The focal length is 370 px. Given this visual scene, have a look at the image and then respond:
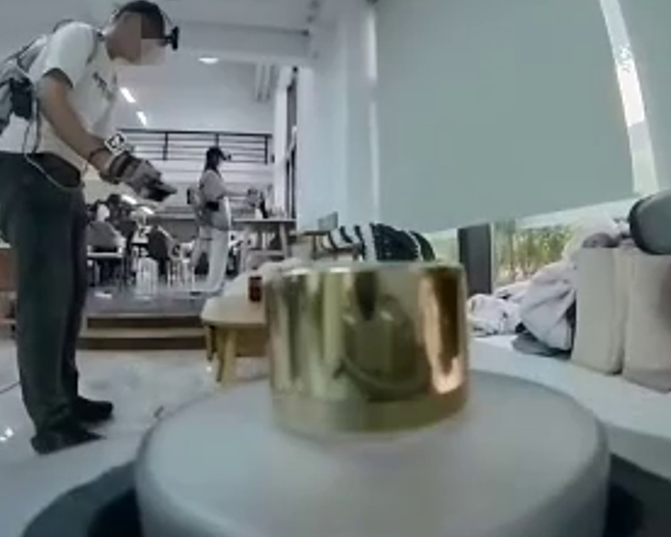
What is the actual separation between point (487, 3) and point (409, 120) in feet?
2.539

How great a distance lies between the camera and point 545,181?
3.222 ft

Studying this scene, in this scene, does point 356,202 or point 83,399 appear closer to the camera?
point 83,399

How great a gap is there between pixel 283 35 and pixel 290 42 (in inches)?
4.21

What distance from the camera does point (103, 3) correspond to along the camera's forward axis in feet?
7.967

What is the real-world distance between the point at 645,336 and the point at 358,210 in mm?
2001

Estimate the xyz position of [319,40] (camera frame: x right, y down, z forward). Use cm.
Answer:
(-17.8, -216.6, 311.5)

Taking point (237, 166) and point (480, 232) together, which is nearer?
point (480, 232)

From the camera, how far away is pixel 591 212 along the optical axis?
0.833 metres

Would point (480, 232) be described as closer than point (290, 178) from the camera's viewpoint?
Yes

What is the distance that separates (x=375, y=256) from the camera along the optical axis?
1.299 m

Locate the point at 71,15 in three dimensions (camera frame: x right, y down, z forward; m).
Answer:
(-2.543, -2.317, 2.628)

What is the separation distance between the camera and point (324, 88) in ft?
9.857

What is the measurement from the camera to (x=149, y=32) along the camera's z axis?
1.236 meters

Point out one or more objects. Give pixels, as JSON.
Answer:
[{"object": "container", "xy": [373, 509]}, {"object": "shiny gold metal cap", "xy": [368, 343]}]

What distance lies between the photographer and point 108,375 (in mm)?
1905

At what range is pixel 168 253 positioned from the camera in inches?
208.31

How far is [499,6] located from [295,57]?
2.705m
